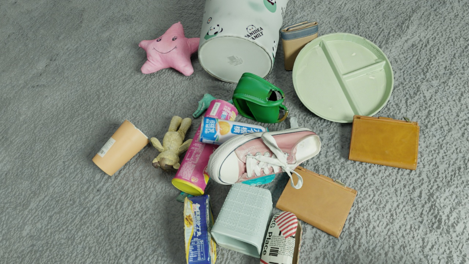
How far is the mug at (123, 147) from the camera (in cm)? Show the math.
Edges: (138, 129), (102, 170)
Real span: about 13.0 cm
Span in pixels = sqrt((138 - 102)^2 + (170 - 129)^2) = 55 px
Focal length: about 340 px
Distance from the camera = focal length * real span / span in pixels = 340 * 13.0 / 55 = 80.4 cm
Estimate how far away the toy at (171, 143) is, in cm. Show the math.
Edges: (175, 115), (175, 169)
Real span: about 12.7 cm
Span in pixels = 169 - 115 = 54 px
Distance from the camera = focal length * real span / span in pixels = 340 * 12.7 / 54 = 80.0 cm
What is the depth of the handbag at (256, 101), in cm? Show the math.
Edges: (234, 89), (287, 114)
Real span: about 13.4 cm
Span in pixels = sqrt((287 - 234)^2 + (114 - 89)^2) = 59 px
Distance from the camera = focal length * real span / span in pixels = 340 * 13.4 / 59 = 77.2 cm
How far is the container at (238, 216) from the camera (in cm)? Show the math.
Edges: (253, 186), (236, 251)
Real span: about 13.0 cm
Span in pixels = sqrt((253 - 236)^2 + (251 - 186)^2) = 67 px
Distance from the camera = focal length * real span / span in pixels = 340 * 13.0 / 67 = 66.0 cm
